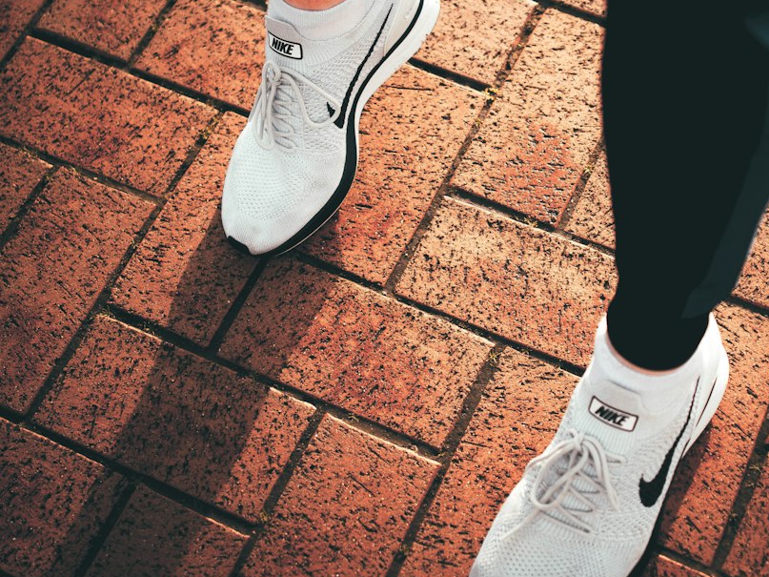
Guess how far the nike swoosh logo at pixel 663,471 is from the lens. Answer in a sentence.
I'd say 81.6 cm.
